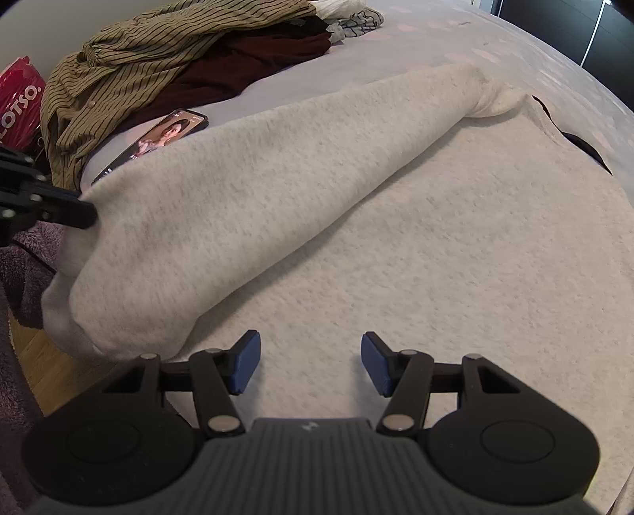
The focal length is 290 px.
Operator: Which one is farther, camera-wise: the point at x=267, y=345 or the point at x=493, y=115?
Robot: the point at x=493, y=115
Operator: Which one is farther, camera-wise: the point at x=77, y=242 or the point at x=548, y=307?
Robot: the point at x=548, y=307
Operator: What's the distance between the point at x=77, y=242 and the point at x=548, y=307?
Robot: 36.1 cm
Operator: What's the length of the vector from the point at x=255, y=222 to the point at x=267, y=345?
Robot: 8.0 cm
